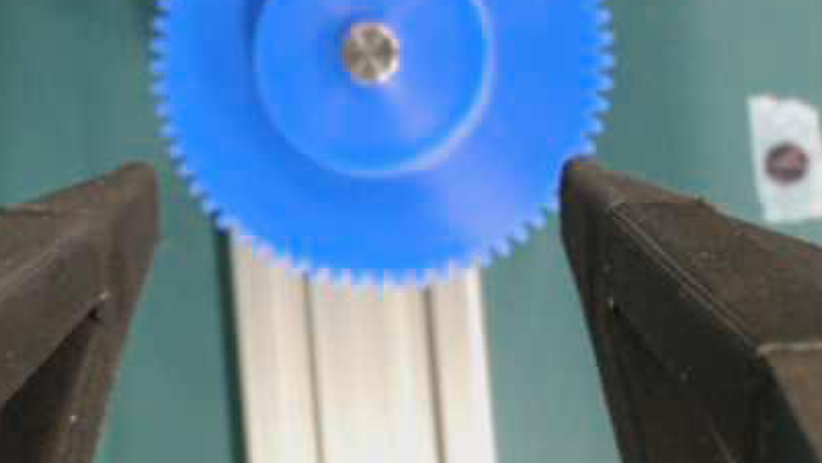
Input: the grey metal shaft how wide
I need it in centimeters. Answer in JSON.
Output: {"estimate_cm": 1.2}
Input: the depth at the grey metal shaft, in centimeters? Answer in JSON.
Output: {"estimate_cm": 27.9}
